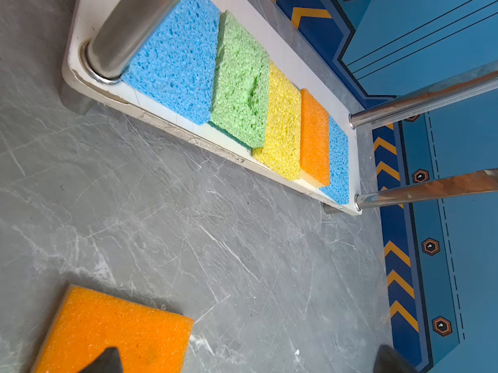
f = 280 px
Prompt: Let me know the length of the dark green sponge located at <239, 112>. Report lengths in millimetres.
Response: 117

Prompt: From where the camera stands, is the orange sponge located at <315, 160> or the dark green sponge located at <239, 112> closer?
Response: dark green sponge

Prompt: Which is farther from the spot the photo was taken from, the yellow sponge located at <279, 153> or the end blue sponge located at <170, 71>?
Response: yellow sponge

